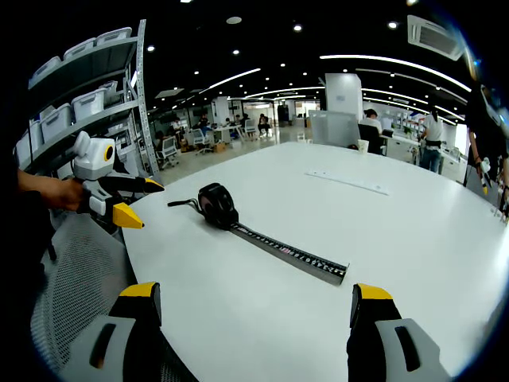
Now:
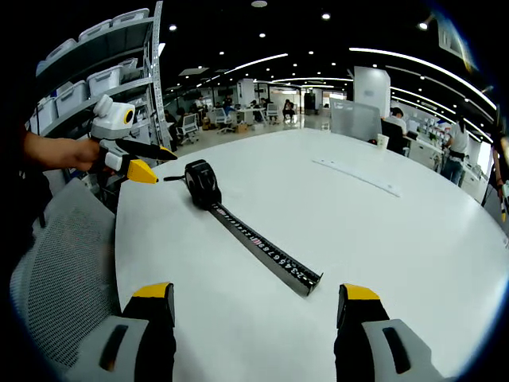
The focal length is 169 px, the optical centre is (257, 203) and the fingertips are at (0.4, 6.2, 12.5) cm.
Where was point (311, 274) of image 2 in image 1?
[339, 267]
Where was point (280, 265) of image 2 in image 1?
[313, 265]
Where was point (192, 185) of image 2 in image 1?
[210, 207]
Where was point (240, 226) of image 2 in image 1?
[266, 240]
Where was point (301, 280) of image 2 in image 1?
[334, 273]
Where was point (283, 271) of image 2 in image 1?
[316, 270]
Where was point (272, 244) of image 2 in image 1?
[300, 250]
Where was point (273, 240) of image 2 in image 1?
[298, 247]
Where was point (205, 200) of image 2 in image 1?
[223, 221]
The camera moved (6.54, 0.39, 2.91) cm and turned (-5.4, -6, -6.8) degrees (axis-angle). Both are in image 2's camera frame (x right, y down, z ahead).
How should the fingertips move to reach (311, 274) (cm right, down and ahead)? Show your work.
Match in image 1: (339, 267)
Lens distortion: too large to triangulate
Depth by eye ~ 17.4 cm
Right of the camera ~ 6.2 cm
Down from the camera ~ 8.1 cm
Offset = (right, down, depth) - fingertips = (6.2, 8.1, 17.4) - (0.4, 6.2, 12.5) = (5.8, 1.9, 4.9) cm
Is that point where the fingertips would close? no
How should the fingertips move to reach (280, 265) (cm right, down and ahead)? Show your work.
Match in image 1: (313, 265)
Lens distortion: too large to triangulate
Depth by eye ~ 19.3 cm
Right of the camera ~ 2.8 cm
Down from the camera ~ 7.5 cm
Offset = (right, down, depth) - fingertips = (2.8, 7.5, 19.3) - (0.4, 6.2, 12.5) = (2.4, 1.3, 6.8) cm
Is that point where the fingertips would close? no
